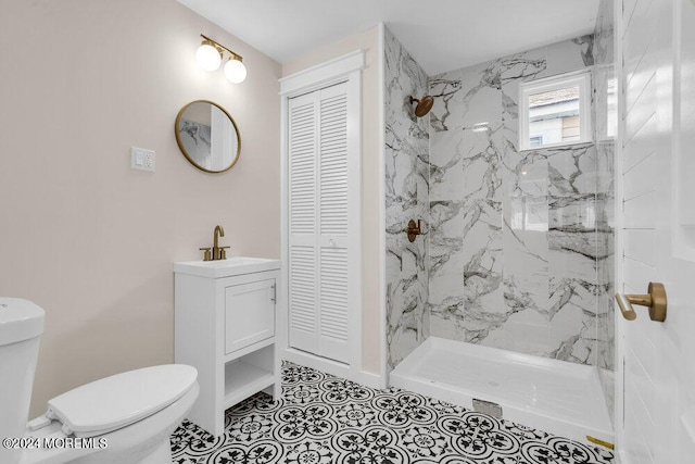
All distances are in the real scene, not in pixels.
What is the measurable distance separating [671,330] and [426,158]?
2.45 m

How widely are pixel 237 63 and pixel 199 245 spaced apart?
1.26m

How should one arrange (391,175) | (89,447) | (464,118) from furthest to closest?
(464,118) > (391,175) > (89,447)

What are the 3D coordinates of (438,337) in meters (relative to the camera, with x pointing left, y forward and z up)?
(-0.84, 2.89, -0.97)

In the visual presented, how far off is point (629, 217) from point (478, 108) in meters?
1.88

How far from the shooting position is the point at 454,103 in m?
2.85

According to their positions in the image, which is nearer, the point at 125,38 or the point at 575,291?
the point at 125,38

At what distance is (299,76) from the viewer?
2535mm

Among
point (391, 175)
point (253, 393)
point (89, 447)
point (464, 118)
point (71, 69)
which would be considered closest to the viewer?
point (89, 447)

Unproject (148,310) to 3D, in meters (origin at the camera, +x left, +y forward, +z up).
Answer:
(1.12, 1.77, -0.44)

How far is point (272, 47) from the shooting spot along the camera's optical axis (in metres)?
2.43

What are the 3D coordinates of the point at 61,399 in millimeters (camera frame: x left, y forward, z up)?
(1061, 1163, -620)

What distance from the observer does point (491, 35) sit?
7.61 feet

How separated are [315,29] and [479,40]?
1.24m

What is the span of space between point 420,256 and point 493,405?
1.26 m

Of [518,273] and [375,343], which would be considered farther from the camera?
[518,273]

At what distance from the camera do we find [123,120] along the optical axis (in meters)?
1.67

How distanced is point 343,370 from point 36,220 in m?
1.93

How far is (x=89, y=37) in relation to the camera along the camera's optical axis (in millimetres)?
1559

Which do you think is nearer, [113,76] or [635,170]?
[635,170]

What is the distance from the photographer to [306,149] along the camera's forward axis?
2555 mm

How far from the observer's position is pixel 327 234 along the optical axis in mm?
2432

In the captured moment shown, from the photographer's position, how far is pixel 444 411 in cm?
187
